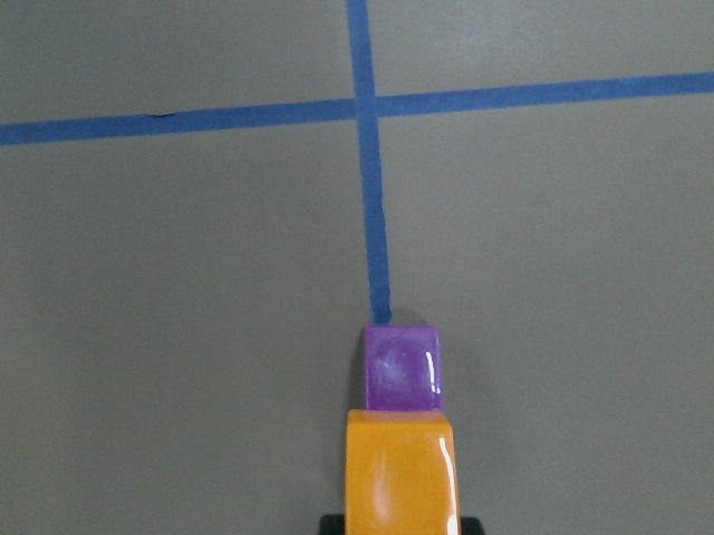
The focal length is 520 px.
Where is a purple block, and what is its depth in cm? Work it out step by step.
Position in the image: (402, 372)
Edges: (364, 368), (441, 368)
Apparent size = 441 − 364 = 77 px
Actual size ≈ 3.2 cm
Distance = focal length × actual size / apparent size = 520 × 3.2 / 77 = 21.6 cm
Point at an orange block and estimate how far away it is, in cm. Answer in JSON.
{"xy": [402, 474], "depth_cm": 15.2}
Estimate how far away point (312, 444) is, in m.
0.233
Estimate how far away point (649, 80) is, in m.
0.243
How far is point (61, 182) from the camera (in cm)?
23.6
